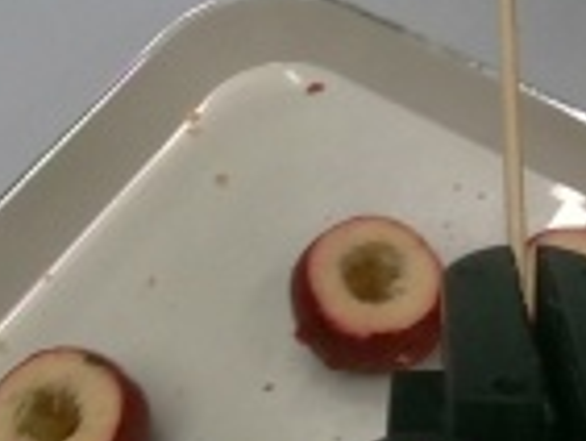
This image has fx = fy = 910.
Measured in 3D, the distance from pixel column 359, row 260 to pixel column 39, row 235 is 72 millimetres.
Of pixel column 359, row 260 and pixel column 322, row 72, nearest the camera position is pixel column 359, row 260.
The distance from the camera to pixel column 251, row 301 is 193 millimetres.
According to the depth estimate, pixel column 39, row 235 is 203 millimetres from the camera.
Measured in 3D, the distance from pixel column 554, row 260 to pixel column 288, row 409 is 95 millimetres.
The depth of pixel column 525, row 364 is 78 millimetres.
